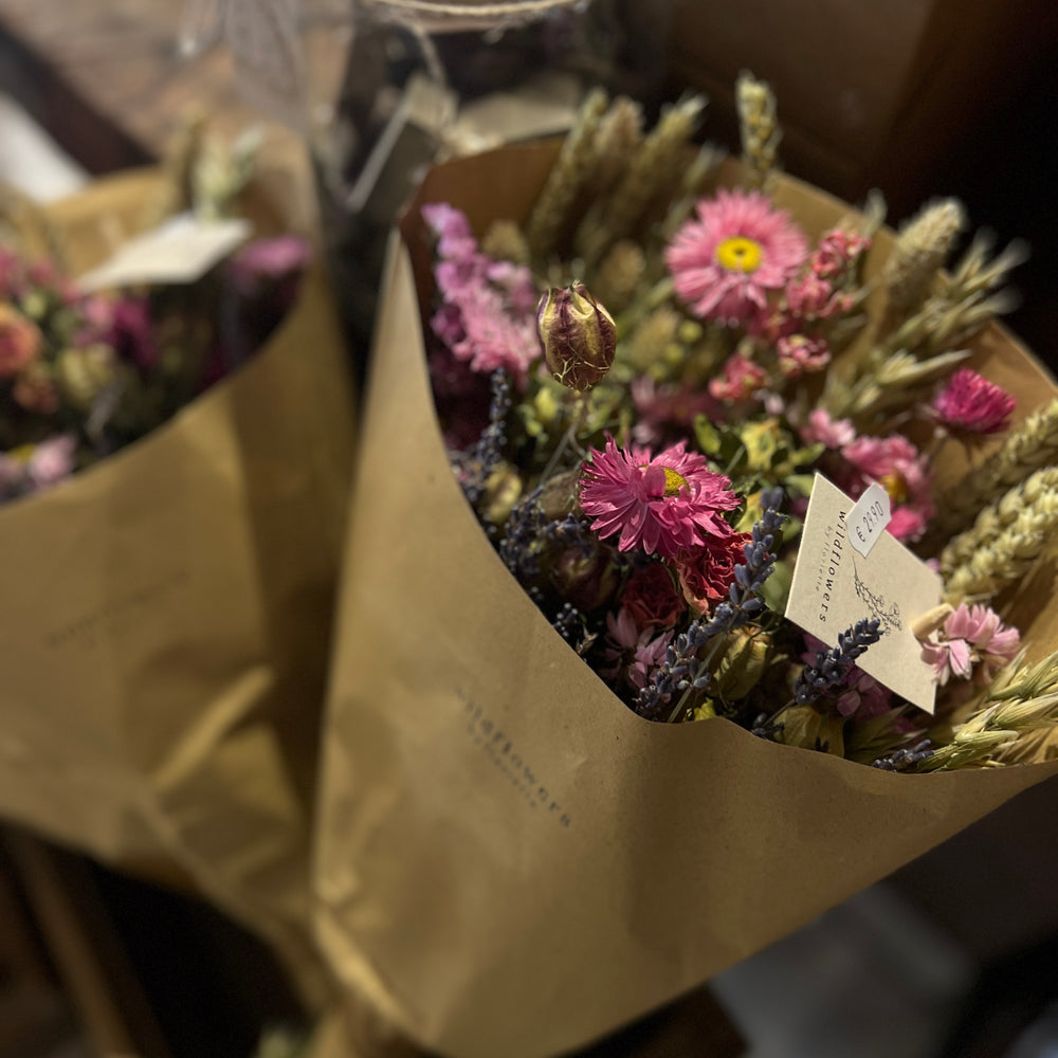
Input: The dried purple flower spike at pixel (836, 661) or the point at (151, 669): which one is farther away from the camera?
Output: point at (151, 669)
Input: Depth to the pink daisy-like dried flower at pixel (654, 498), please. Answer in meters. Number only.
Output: 0.357
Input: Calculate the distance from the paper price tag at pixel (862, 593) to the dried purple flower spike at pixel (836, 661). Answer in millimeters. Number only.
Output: 26
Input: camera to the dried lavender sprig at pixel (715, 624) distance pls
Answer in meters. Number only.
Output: 0.352
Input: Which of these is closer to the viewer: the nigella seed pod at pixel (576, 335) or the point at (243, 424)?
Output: nigella seed pod at pixel (576, 335)
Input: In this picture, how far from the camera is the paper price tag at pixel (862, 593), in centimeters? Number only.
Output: 37.4
